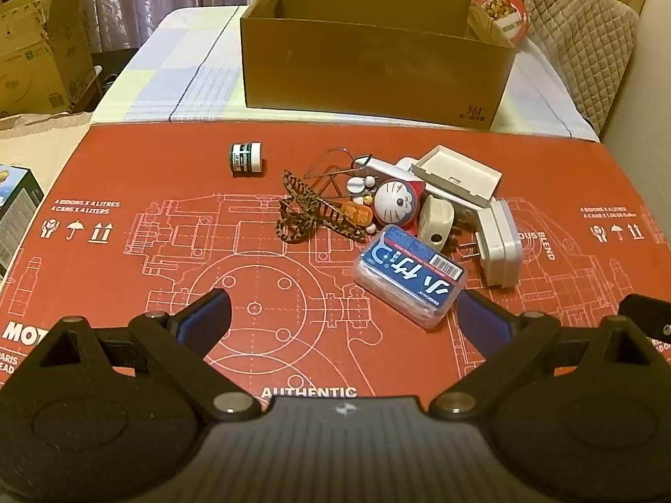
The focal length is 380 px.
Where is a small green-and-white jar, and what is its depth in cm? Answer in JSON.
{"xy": [246, 158], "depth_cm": 38.3}
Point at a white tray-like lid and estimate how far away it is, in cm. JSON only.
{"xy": [457, 175], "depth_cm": 41.1}
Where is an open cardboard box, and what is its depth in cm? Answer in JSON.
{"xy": [376, 71], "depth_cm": 44.0}
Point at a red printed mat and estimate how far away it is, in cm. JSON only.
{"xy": [152, 244], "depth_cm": 32.4}
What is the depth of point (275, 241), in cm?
34.5
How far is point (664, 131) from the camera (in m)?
0.756
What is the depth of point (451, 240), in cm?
36.1
